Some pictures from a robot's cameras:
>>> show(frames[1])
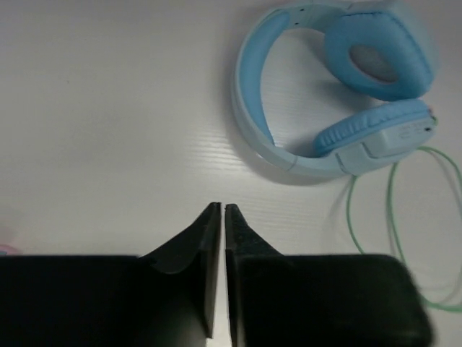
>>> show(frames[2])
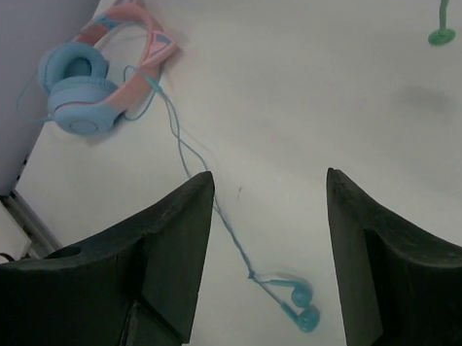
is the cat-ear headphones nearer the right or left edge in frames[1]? right
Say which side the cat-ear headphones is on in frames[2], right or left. left
